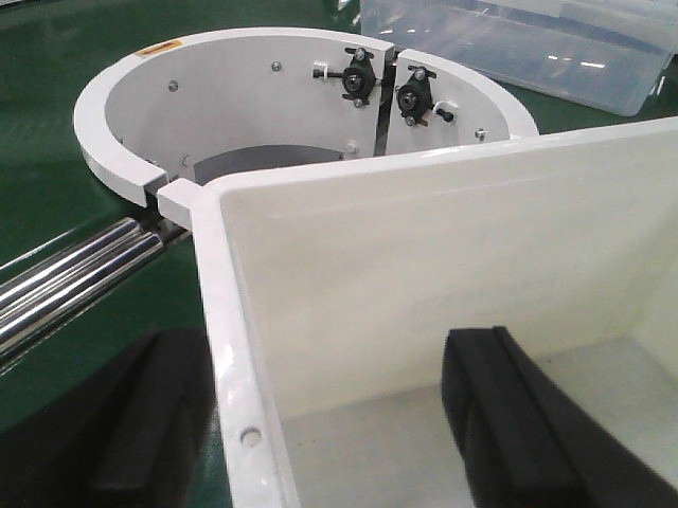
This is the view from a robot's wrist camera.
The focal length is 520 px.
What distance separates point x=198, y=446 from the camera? Point x=198, y=446 sits about 0.109 m away.
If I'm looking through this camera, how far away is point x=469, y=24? Maybe 0.912 m.
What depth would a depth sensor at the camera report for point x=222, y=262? It's roughly 0.226 m from the lens.
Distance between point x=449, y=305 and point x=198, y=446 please Straight line: 0.281 m.
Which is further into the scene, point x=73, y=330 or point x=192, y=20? Looks like point x=192, y=20.
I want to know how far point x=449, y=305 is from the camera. 0.366 m, roughly.
